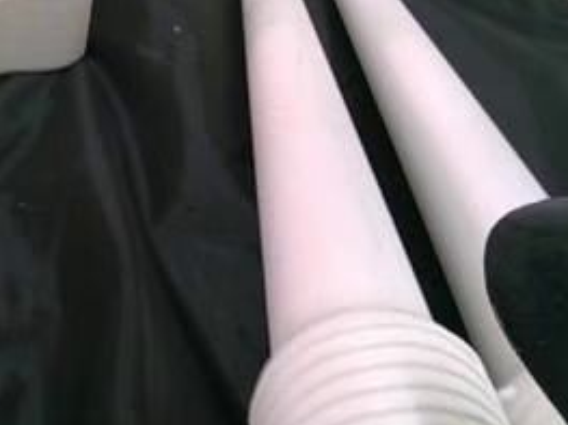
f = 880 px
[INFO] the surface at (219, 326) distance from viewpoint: 19 centimetres.
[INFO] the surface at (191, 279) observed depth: 20 centimetres.
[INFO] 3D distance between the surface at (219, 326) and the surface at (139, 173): 7 centimetres.
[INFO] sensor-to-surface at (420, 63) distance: 29 centimetres.
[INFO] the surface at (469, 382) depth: 13 centimetres.
